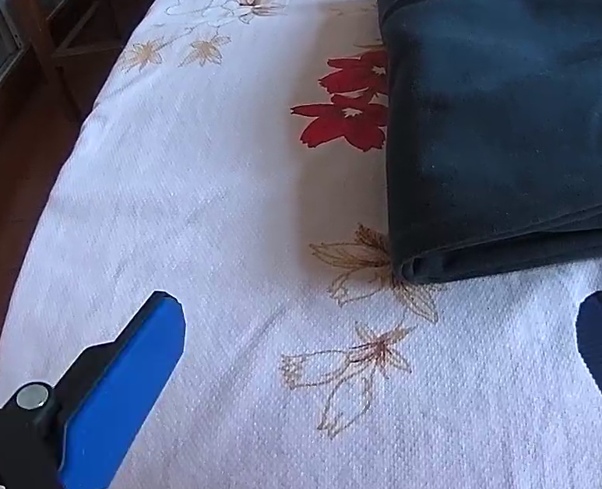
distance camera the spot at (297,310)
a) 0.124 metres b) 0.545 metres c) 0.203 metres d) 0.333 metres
c) 0.203 metres

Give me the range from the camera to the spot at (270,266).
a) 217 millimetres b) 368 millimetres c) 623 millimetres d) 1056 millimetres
a) 217 millimetres

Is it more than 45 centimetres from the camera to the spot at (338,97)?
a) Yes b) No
b) No

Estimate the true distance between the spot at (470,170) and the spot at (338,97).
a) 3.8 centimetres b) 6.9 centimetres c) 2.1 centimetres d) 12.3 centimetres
d) 12.3 centimetres

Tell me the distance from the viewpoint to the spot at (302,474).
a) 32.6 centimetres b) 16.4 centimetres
b) 16.4 centimetres

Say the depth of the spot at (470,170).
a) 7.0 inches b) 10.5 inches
a) 7.0 inches

